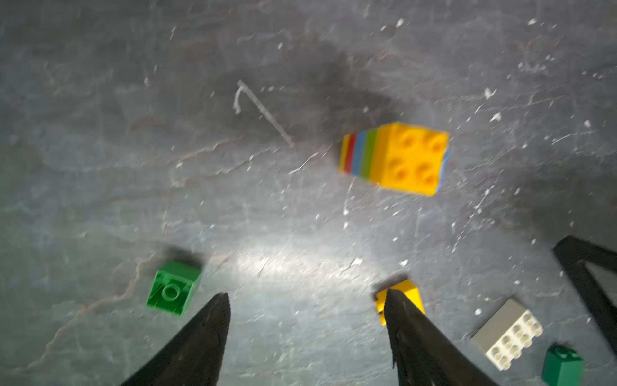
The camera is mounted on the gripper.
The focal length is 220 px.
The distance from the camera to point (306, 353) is 22.8 centimetres.
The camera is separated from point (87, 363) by 20.4 centimetres.
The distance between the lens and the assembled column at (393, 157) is 11.2 centimetres.
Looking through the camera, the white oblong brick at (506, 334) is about 23.1 centimetres away.
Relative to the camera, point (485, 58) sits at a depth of 21.0 centimetres.
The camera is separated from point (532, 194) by 23.6 centimetres.
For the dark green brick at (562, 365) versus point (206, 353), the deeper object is the dark green brick at (562, 365).
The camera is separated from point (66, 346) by 20.0 centimetres.
